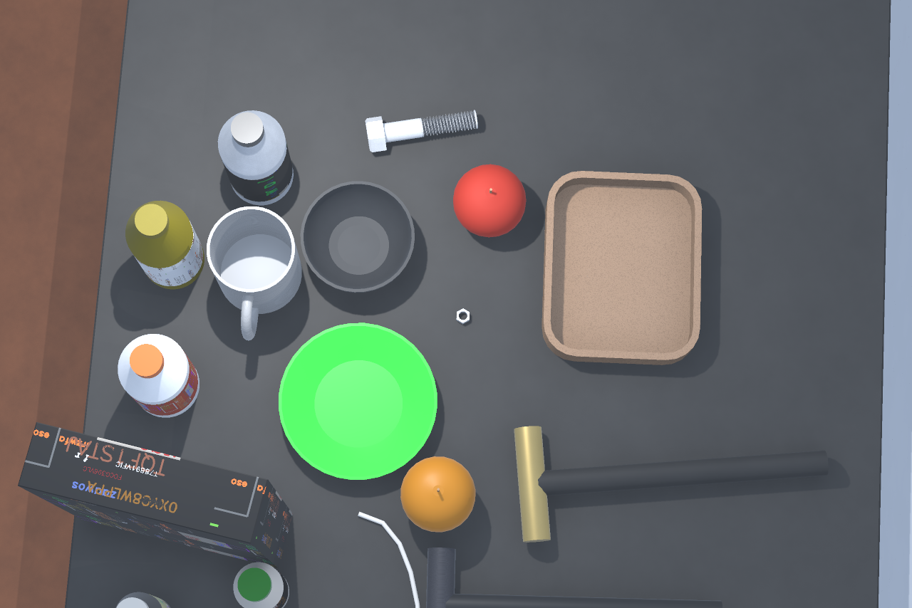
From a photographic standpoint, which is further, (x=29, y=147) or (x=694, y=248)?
(x=29, y=147)

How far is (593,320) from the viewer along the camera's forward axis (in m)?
1.93

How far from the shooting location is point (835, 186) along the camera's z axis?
1964 millimetres

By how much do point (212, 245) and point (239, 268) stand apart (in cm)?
8.5

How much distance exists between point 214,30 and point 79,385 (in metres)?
0.81

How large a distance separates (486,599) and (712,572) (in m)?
0.22

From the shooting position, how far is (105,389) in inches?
75.26

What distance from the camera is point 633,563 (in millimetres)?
1885

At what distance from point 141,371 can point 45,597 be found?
0.92m

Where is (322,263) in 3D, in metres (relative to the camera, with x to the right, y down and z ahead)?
(-0.132, -0.040, 1.925)

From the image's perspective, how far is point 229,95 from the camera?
1.97 metres

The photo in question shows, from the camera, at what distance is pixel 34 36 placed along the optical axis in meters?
2.74

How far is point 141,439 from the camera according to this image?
6.241 feet

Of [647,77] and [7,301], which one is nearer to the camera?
[647,77]

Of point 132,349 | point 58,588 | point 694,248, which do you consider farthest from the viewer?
point 58,588

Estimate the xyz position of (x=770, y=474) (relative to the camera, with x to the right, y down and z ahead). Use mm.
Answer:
(305, 165, 1882)

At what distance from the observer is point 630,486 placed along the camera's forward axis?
188.0cm
